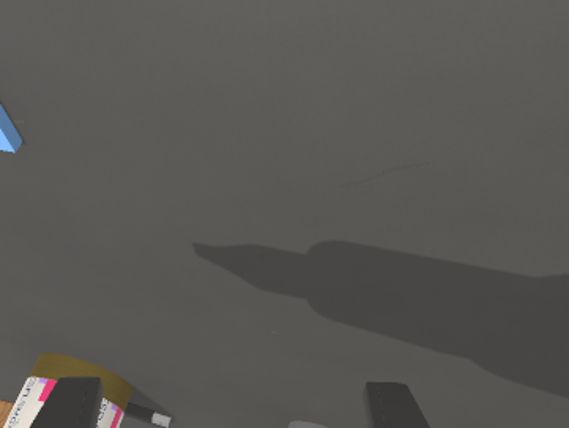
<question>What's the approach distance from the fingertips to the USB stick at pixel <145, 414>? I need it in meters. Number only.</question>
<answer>0.118</answer>
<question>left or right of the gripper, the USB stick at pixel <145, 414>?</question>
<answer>left</answer>
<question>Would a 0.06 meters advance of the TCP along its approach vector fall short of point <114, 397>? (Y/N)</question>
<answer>Y</answer>
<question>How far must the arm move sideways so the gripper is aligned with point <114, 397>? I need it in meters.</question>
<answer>left 0.072</answer>
